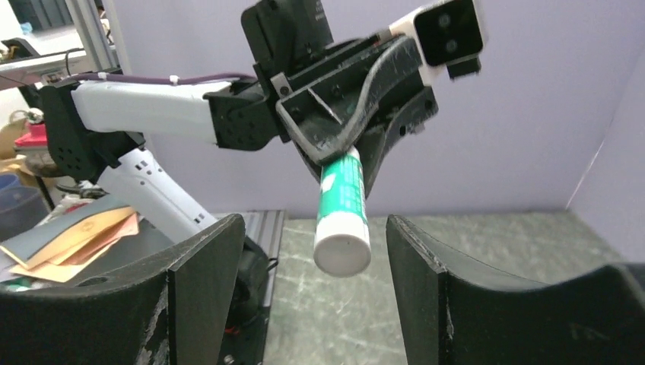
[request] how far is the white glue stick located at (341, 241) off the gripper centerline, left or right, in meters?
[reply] right: 0.010
